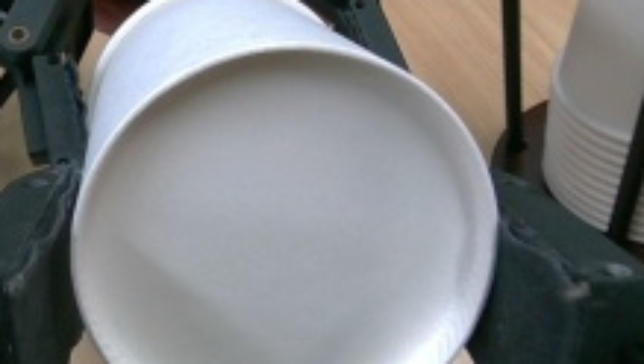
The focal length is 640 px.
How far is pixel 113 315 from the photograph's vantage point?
0.078 metres

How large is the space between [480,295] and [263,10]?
5.0 cm

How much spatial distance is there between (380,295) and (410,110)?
0.97 inches

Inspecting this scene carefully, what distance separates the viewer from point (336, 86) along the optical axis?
76 millimetres

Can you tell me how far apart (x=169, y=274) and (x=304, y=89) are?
0.093 ft

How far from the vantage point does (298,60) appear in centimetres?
7.4

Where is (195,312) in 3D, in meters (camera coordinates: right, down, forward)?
(-0.016, 0.017, 0.081)

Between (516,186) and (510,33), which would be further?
(510,33)

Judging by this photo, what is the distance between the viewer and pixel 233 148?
7.6 centimetres

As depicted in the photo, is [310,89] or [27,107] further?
[27,107]

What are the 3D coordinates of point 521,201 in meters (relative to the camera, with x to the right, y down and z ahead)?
(0.026, 0.003, 0.093)

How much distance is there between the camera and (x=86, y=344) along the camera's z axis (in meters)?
0.270

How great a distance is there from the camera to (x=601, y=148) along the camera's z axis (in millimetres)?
238

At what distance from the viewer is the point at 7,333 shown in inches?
2.46

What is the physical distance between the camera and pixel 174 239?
78 mm

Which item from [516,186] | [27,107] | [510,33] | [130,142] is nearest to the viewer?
[130,142]

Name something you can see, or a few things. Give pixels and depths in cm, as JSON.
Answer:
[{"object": "cup", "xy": [280, 250], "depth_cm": 8.1}]
